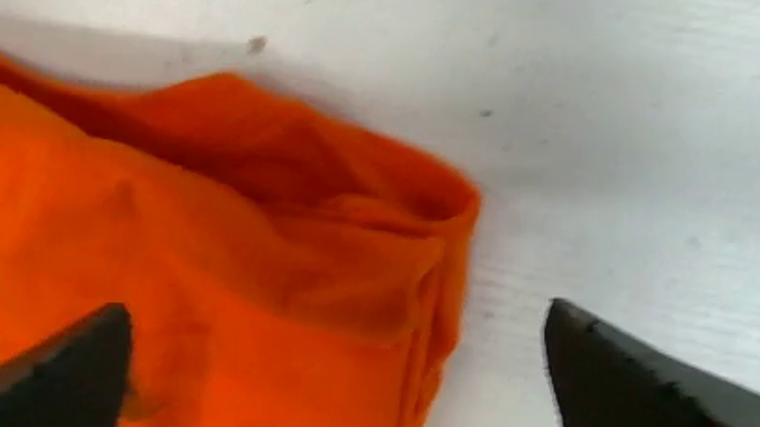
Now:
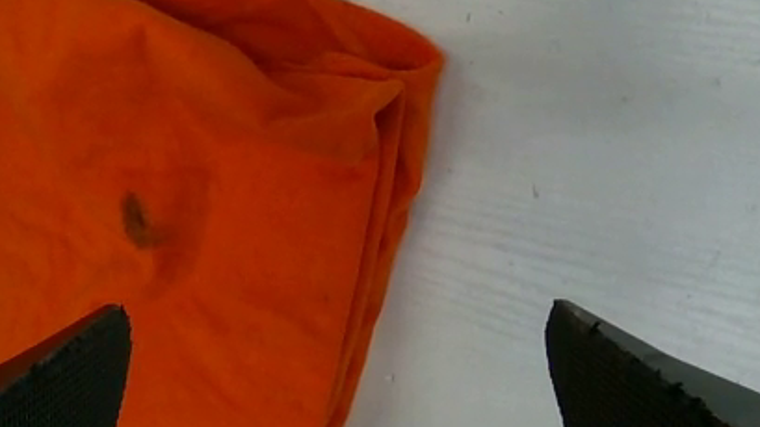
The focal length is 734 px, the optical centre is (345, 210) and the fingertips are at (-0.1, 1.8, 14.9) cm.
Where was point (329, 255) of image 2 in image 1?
out of view
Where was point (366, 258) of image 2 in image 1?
out of view
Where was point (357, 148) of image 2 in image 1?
[391, 325]
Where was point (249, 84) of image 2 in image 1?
[261, 250]
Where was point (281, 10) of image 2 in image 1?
[288, 144]
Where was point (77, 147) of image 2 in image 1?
[52, 309]
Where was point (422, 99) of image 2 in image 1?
[459, 249]
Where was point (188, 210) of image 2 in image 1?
[187, 378]
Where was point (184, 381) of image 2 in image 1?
out of view
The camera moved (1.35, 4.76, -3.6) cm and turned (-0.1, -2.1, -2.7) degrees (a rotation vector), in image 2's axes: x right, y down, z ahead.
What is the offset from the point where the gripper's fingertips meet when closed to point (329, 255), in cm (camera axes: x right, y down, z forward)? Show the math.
Match in image 1: out of view, so can't triangulate
Estimated depth ≈ 24.7 cm
Right of the camera = (x - centre x) · depth / focal length = (329 - 345) · 24.7 / 734 = -0.5 cm
Down from the camera = (y - centre y) · depth / focal length = (255 - 210) · 24.7 / 734 = 1.5 cm
From the fingertips = (right, down, depth) - fingertips = (-0.5, 1.5, 24.7) - (-0.1, 1.8, 14.9) = (-0.4, -0.3, 9.8) cm
If I closed now, would that point be between the fingertips? no
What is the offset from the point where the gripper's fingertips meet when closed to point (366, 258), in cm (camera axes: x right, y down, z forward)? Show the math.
Match in image 1: out of view, so can't triangulate
Estimated depth ≈ 24.6 cm
Right of the camera = (x - centre x) · depth / focal length = (366 - 345) · 24.6 / 734 = 0.7 cm
Down from the camera = (y - centre y) · depth / focal length = (258 - 210) · 24.6 / 734 = 1.6 cm
From the fingertips = (right, down, depth) - fingertips = (0.7, 1.6, 24.6) - (-0.1, 1.8, 14.9) = (0.8, -0.2, 9.7) cm
If I closed now, would that point be between the fingertips? no
